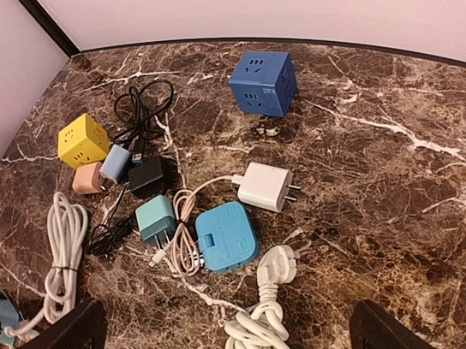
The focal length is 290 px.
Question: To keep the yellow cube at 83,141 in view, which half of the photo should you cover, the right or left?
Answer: right

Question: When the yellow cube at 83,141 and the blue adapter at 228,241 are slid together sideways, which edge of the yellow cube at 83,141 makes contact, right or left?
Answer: right

